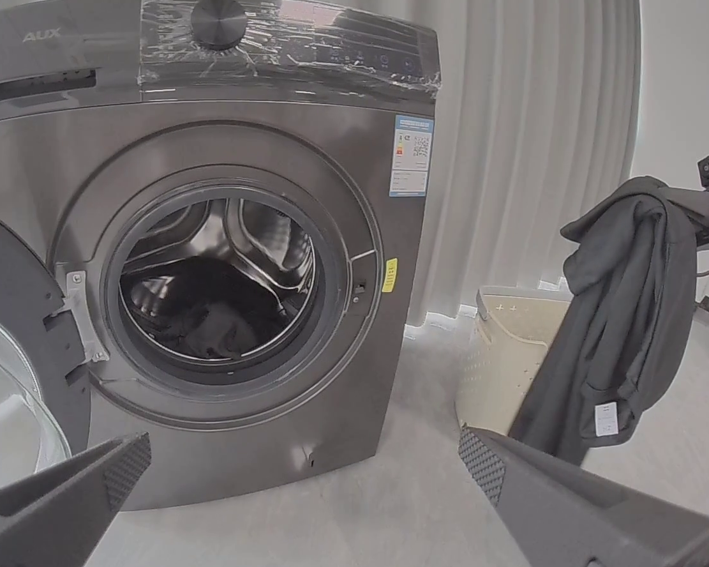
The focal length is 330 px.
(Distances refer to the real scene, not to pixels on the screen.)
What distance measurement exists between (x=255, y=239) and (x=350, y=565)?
67.2 centimetres

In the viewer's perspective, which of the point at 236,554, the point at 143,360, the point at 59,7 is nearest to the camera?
the point at 59,7

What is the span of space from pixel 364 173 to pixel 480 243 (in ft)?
3.356

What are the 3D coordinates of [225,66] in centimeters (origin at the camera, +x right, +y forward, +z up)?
(-12.4, 27.8, 22.1)

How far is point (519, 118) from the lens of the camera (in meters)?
1.113

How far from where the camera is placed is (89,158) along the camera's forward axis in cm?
25.8

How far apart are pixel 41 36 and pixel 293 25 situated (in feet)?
0.872

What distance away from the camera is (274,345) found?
1.775 feet

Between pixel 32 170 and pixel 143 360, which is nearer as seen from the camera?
pixel 32 170

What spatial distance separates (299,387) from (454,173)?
2.993ft

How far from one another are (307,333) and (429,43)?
452 mm

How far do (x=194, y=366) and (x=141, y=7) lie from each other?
19.18 inches

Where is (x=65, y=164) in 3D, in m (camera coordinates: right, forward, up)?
(-0.292, 0.247, 0.122)

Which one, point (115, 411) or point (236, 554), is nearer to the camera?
point (115, 411)

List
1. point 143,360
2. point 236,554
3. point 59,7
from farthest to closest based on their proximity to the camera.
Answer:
point 236,554 → point 143,360 → point 59,7

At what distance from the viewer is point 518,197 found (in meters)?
1.314

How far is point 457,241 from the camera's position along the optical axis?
1.205 meters

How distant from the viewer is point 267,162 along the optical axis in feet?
1.183

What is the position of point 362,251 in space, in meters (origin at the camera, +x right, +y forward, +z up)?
(0.011, 0.472, 0.045)

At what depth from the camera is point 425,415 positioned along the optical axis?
0.878 meters

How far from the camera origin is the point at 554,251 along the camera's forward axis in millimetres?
1636

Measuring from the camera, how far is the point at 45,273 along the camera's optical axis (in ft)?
0.811

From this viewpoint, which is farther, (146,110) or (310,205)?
(310,205)
